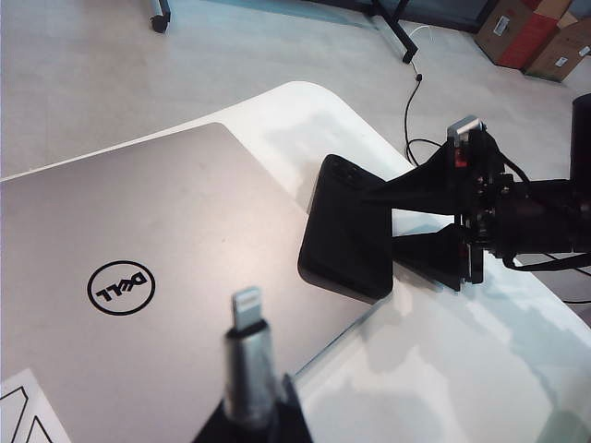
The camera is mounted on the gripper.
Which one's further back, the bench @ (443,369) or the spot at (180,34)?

spot at (180,34)

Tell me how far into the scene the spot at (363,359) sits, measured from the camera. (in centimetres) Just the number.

32.3

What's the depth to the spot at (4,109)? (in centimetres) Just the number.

121.0

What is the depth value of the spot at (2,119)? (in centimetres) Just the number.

118.6

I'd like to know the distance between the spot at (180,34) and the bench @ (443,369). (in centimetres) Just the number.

177.2

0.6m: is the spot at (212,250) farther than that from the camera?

no

